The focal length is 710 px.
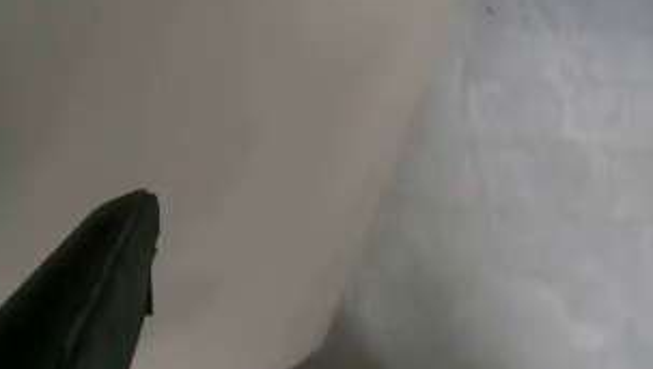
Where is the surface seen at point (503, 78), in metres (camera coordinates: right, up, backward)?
(0.196, 0.115, -0.779)

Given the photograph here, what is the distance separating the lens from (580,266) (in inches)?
29.34

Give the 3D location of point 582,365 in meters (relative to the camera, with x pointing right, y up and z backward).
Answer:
(0.277, -0.196, -0.734)

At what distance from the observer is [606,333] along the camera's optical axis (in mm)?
732

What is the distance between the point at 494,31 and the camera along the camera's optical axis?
78.4 cm

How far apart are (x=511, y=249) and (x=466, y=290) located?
6.7cm

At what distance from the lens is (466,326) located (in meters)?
0.752

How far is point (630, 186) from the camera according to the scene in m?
0.749

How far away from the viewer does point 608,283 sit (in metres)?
0.739

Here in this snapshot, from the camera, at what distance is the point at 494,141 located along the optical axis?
0.775 metres

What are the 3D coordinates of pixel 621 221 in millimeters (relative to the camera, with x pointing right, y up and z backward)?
(323, -40, -750)

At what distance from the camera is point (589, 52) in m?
0.765

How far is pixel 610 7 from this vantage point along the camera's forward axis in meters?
0.764

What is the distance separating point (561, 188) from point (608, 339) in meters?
0.171
